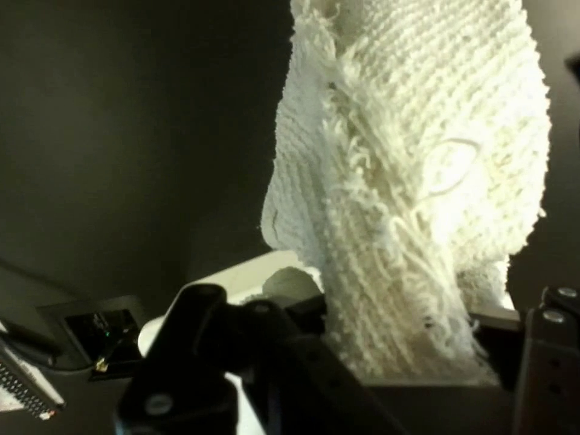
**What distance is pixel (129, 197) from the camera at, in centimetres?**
48.1 centimetres from the camera.

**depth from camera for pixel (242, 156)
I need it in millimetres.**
Pixel (242, 156) sits about 439 millimetres away.

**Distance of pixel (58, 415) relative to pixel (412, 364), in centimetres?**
About 76.9 centimetres, straight-line.

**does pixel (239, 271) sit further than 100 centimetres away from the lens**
no

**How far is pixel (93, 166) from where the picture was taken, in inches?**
That's 18.2 inches.

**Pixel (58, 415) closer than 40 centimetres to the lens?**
no

